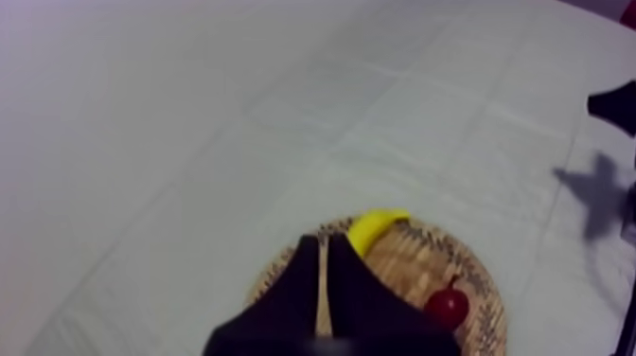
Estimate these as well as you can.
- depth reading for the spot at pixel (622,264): 36.4cm
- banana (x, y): (375,226)
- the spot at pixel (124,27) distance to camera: 48.0cm
